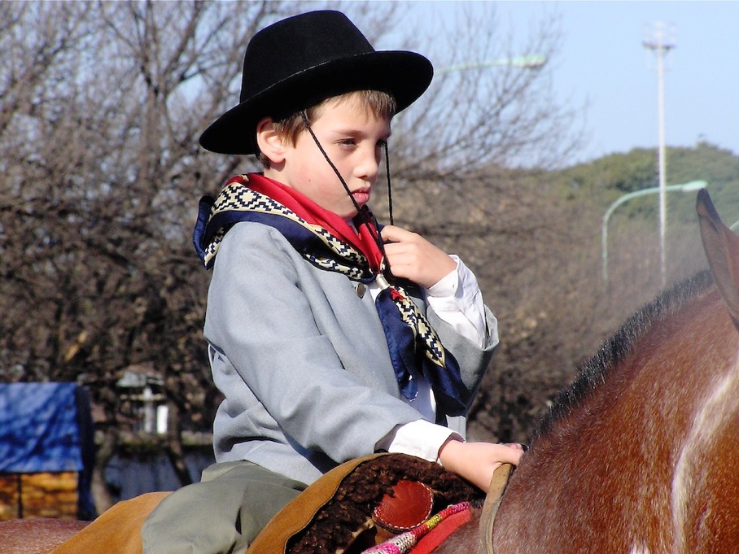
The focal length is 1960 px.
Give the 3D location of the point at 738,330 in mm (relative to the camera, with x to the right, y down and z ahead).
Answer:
(493, 72, 2622)

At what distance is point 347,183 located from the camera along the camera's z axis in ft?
14.8

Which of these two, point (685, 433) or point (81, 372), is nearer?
point (685, 433)

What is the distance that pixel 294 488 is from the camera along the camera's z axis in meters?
4.08

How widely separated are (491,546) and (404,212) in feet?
59.3

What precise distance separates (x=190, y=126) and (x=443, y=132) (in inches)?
142

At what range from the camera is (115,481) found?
913 inches

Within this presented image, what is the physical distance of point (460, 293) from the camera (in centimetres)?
469

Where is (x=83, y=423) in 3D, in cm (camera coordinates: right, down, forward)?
(-229, 117, 1568)

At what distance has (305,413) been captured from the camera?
370 cm

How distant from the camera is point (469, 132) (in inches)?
816

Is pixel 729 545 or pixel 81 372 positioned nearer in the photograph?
pixel 729 545

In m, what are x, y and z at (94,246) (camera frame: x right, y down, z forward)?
(-2.41, -0.26, 17.12)

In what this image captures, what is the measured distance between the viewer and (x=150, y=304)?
18590 mm

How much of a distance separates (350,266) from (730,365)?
1.88 meters

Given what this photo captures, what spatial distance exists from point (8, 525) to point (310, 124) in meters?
1.73

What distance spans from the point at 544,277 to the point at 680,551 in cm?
2438

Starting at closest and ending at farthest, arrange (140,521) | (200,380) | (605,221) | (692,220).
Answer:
(692,220), (140,521), (200,380), (605,221)

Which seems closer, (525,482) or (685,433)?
(685,433)

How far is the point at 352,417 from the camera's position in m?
3.63

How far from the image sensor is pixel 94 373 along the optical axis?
19.1m

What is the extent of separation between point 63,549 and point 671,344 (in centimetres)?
207

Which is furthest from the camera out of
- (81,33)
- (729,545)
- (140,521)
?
(81,33)
